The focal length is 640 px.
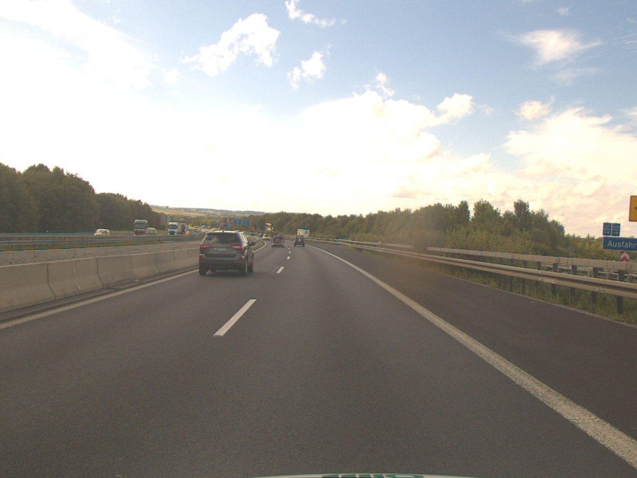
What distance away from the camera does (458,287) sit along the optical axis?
67.8 feet

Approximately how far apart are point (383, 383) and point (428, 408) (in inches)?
42.6

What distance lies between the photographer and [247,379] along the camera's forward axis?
7.09 meters

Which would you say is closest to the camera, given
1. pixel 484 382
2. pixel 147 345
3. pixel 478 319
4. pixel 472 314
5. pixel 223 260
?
pixel 484 382

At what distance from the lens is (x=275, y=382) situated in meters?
7.03

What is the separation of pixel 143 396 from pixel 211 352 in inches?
98.7

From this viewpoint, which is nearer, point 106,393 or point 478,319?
point 106,393

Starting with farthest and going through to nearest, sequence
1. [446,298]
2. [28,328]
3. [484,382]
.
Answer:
[446,298] > [28,328] > [484,382]

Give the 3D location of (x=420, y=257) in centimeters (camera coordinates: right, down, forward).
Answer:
(614, 106, 3837)

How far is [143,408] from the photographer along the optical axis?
5891 mm

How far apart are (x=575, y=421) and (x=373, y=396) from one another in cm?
189

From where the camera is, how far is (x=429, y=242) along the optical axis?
37.8 m

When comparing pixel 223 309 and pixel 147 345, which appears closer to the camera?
pixel 147 345

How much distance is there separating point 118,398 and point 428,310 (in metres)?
8.89

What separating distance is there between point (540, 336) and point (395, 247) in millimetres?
41578

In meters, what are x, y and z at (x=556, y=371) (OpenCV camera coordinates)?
(2.82, 1.49, 7.54)

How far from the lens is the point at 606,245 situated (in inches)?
1828

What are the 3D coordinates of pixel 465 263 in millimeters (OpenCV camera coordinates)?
(6395, 1017, 27808)

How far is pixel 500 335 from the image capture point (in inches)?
414

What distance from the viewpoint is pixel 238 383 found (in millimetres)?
6917

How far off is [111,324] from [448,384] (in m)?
6.82

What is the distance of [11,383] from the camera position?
6.79m

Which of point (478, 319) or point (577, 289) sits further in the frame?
point (577, 289)
